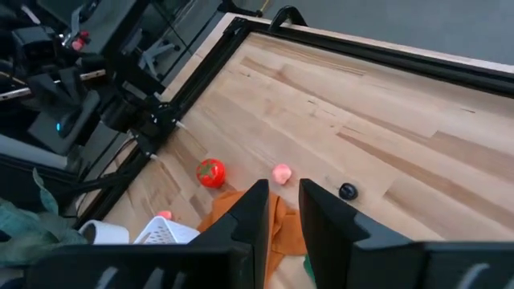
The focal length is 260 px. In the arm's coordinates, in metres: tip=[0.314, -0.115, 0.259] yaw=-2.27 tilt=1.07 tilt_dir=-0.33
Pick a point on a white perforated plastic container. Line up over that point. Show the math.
White perforated plastic container: at (172, 233)
Spot straight below the gripper: (400, 271)
Gap right in the image ≈ -0.279 m
Gap up in the image ≈ 0.058 m
Image right, in the arm's axes = (cos(yaw), sin(yaw)) = (cos(-2.27), sin(-2.27)) = (-0.644, -0.765)
Image up, in the arm's axes = (-sin(yaw), cos(yaw)) = (0.765, -0.644)
Move = gap right × image right + gap up × image up = -0.279 × (-0.644, -0.765) + 0.058 × (0.765, -0.644) = (0.224, 0.176) m
Goal = tip + move = (0.314, -0.115) + (0.224, 0.176) = (0.538, 0.061) m
Length of the move = √(0.224² + 0.176²) = 0.285 m
Lined up already (within 0.02 m)? 0.285 ≥ 0.02, so no
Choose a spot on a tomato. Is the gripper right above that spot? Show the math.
Tomato: at (210, 169)
Spot straight below the gripper: (400, 271)
Gap right in the image ≈ -0.267 m
Gap up in the image ≈ 0.183 m
Image right, in the arm's axes = (cos(yaw), sin(yaw)) = (cos(-2.27), sin(-2.27)) = (-0.644, -0.765)
Image up, in the arm's axes = (-sin(yaw), cos(yaw)) = (0.765, -0.644)
Move = gap right × image right + gap up × image up = -0.267 × (-0.644, -0.765) + 0.183 × (0.765, -0.644) = (0.312, 0.086) m
Goal = tip + move = (0.314, -0.115) + (0.312, 0.086) = (0.626, -0.029) m
Length of the move = √(0.312² + 0.086²) = 0.324 m
Lined up (within 0.02 m)? 0.324 ≥ 0.02, so no
